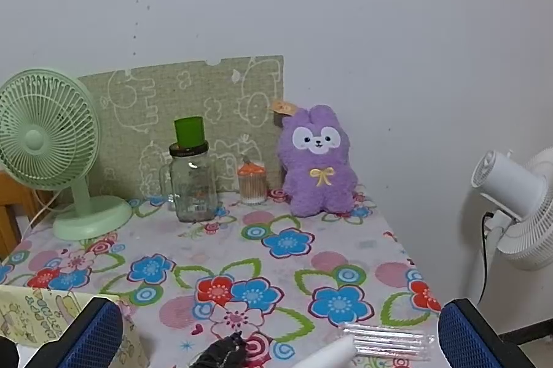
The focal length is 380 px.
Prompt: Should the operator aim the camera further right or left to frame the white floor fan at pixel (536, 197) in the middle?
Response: Right

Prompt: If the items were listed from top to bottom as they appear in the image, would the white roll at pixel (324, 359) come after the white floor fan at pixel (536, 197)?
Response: Yes

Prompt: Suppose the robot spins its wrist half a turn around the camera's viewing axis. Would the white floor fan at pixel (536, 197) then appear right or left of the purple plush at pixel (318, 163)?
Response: Left

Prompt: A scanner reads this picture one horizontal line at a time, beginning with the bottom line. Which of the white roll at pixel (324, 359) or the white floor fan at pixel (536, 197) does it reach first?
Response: The white roll

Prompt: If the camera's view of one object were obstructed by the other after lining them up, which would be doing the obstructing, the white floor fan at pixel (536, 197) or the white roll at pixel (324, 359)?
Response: The white roll

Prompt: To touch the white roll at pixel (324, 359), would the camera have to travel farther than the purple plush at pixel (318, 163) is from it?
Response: No

